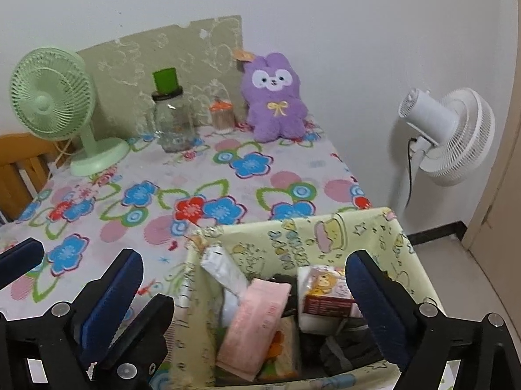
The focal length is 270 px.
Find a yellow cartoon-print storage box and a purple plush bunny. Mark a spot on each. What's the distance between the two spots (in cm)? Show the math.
Yellow cartoon-print storage box: at (264, 249), depth ~ 25.6 cm
Purple plush bunny: at (268, 84), depth ~ 58.0 cm
Offset in the image plane ~ 28.1 cm
Depth offset = 58.0 - 25.6 = 32.4 cm
Distance = sqrt(offset in the image plane**2 + depth offset**2) = sqrt(28.1**2 + 32.4**2) = 42.9 cm
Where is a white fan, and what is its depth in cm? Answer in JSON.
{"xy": [455, 126], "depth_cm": 53.6}
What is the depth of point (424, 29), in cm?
58.1
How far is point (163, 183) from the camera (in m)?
0.51
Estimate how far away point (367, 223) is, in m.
0.25
